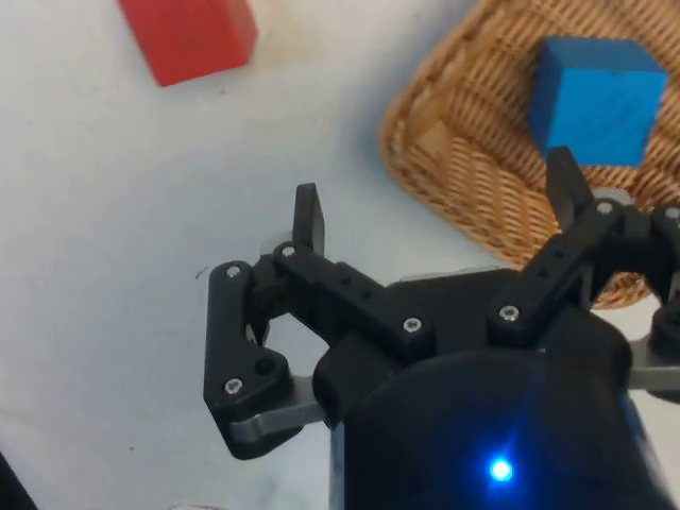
width of the blue block at x=595, y=98 - 67 mm
depth at the blue block at x=595, y=98 - 309 mm
true distance the blue block at x=595, y=98 to the red block at x=191, y=37 - 194 mm
